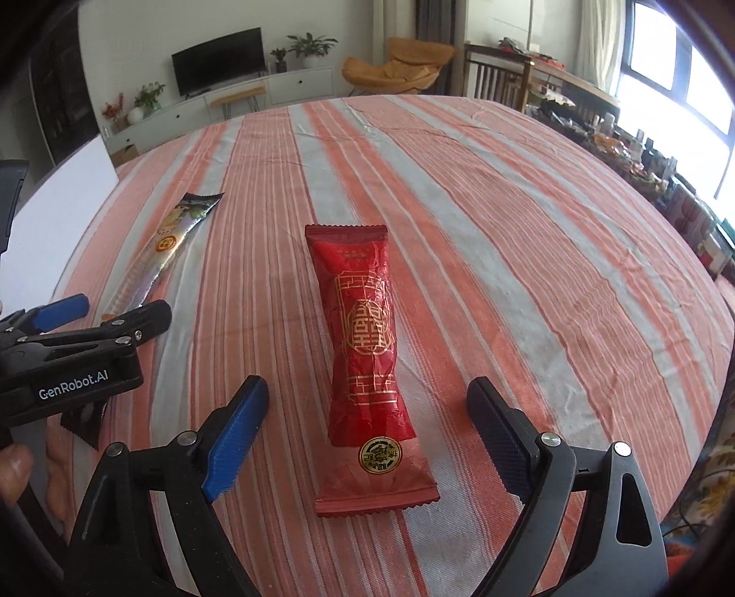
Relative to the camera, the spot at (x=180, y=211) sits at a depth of 19.0 centimeters.
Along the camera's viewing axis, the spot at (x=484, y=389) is 9.8 centimeters out.
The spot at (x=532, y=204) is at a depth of 20.8 centimeters.
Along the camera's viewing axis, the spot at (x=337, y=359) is 9.8 centimeters out.
